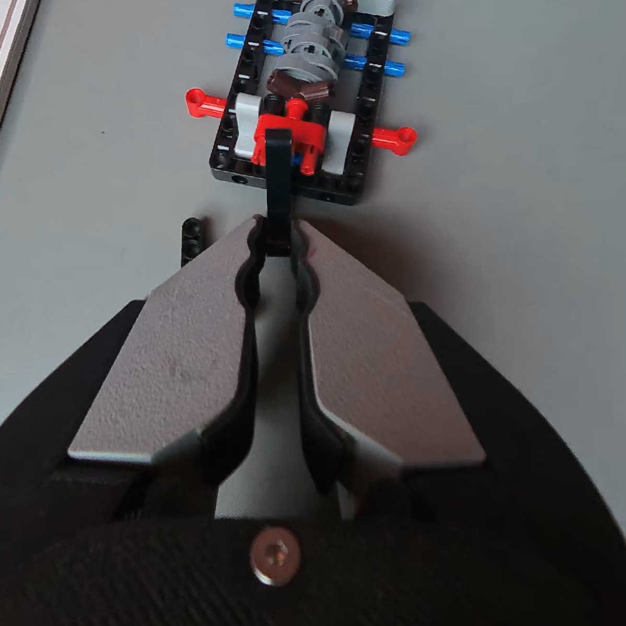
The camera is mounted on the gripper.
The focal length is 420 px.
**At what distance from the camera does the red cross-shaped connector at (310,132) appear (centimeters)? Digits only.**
12.9

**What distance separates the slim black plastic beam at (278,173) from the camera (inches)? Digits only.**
4.7

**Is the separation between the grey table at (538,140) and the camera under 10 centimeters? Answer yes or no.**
no

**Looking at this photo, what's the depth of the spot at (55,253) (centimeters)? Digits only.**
14.5

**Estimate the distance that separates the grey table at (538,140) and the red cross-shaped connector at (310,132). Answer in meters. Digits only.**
0.096

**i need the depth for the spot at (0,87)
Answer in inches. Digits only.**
5.7

